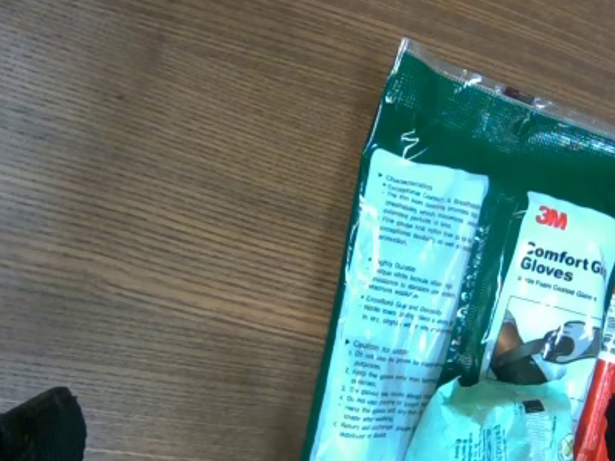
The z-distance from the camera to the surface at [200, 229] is 0.199 m.
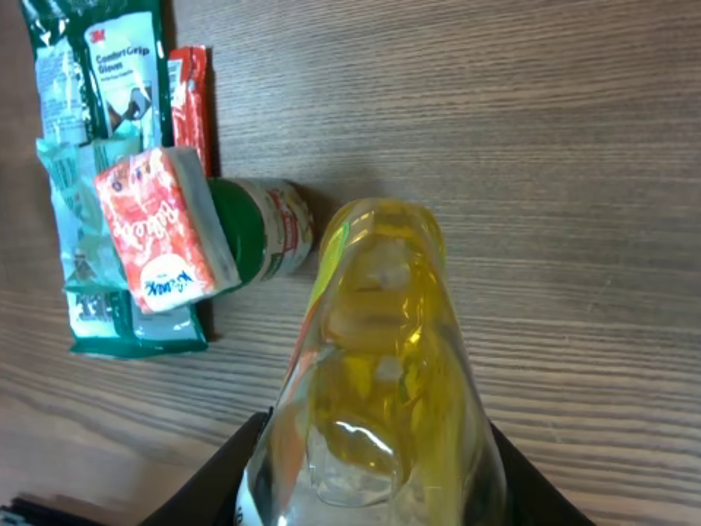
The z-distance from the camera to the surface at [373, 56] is 0.287 m.
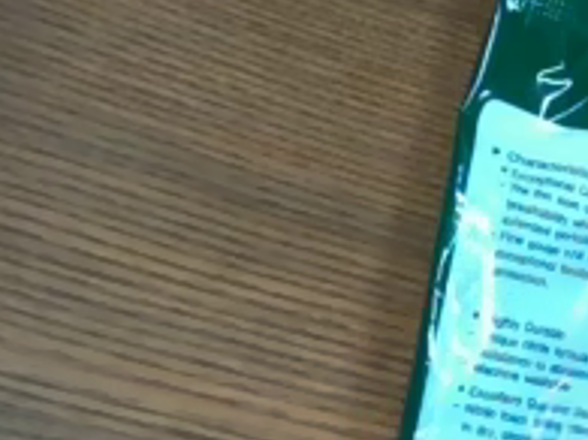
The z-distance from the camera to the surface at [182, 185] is 0.202 m.
